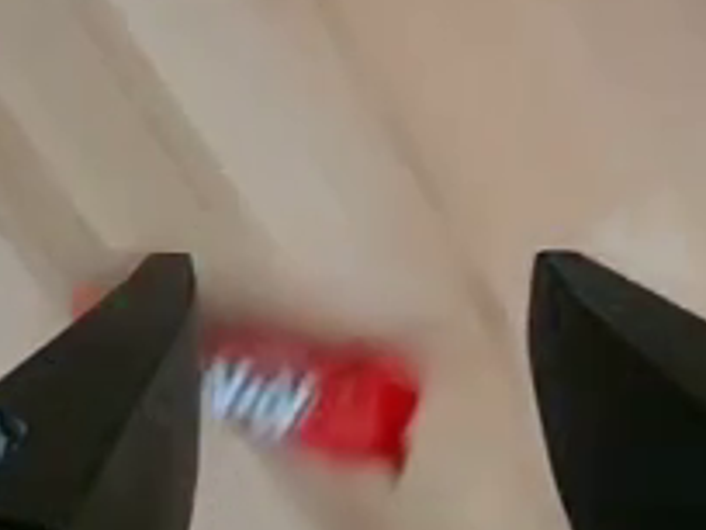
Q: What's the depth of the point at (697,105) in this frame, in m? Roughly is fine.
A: 0.22
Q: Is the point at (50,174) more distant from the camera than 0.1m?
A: Yep.
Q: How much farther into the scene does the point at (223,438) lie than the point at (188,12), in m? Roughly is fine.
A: 0.07
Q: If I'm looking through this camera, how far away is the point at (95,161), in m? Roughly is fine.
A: 0.28
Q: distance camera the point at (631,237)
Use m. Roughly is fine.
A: 0.25
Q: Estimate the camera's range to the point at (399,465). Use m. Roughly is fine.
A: 0.28
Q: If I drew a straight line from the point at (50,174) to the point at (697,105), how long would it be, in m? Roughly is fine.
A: 0.16
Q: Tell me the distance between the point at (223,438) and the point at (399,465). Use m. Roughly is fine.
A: 0.06
